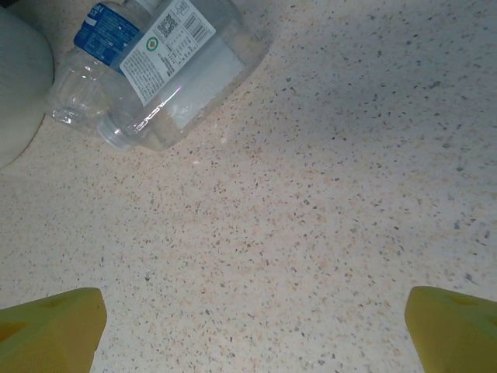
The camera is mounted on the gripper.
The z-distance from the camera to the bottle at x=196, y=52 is 24 centimetres.
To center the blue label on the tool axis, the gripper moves 14 centimetres left and 8 centimetres up.
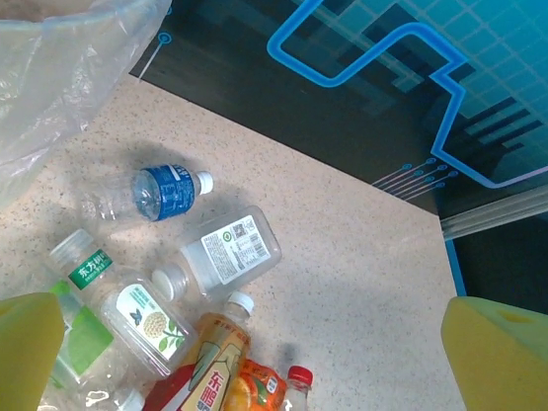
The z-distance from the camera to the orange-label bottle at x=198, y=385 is 36 centimetres.
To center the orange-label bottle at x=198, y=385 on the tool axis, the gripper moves 5 centimetres left and 27 centimetres down.
